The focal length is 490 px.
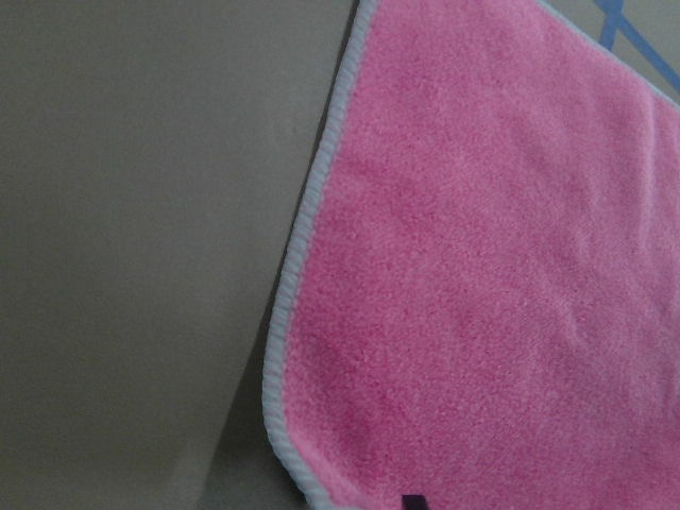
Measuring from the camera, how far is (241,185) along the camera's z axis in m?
0.166

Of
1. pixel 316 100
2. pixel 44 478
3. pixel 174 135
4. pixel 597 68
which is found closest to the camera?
pixel 44 478

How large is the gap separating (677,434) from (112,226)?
289 millimetres

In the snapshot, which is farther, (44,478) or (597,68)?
(597,68)

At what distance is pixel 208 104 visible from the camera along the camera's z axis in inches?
6.42

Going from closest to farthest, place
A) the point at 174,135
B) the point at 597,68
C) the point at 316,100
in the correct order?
the point at 174,135
the point at 316,100
the point at 597,68

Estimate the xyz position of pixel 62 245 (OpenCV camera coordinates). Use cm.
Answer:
(-8.0, -0.3, 14.1)

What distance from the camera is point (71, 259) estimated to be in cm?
14.2

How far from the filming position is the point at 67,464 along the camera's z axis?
0.138 meters

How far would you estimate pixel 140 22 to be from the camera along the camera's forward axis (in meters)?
0.155

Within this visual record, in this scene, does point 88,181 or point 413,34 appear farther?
point 413,34

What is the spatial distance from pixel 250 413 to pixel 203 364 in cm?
2.3

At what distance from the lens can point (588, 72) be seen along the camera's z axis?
0.246m

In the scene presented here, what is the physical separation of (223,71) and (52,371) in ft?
0.351

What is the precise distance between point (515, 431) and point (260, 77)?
6.89 inches

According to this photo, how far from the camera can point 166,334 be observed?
0.500ft

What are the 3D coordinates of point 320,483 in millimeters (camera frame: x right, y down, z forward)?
(-7, 76, 166)

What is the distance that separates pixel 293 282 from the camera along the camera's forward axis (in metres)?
0.171

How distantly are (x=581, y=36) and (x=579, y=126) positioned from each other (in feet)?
0.160

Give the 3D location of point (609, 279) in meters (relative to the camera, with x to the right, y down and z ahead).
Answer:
(0.132, 0.011, 0.242)

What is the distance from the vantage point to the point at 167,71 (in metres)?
0.158

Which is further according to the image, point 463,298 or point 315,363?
point 463,298
